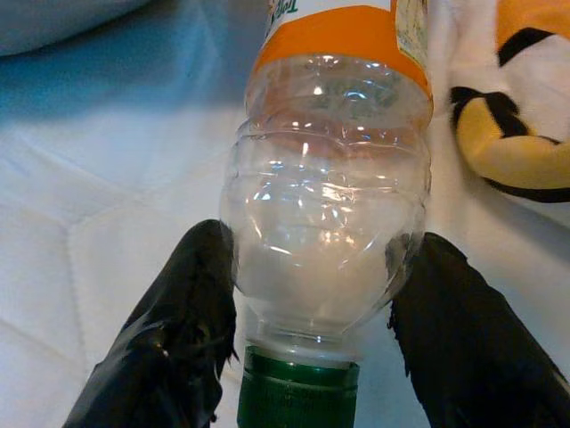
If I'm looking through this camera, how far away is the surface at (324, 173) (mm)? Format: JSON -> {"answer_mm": 86}
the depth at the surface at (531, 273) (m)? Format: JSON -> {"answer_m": 0.115}
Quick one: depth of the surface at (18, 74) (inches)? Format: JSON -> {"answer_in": 6.4}
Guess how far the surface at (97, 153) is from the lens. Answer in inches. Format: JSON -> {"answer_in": 5.8}
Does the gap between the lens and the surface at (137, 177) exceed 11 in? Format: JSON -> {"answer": false}
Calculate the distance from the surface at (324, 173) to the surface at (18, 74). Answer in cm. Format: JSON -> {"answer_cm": 16.0}
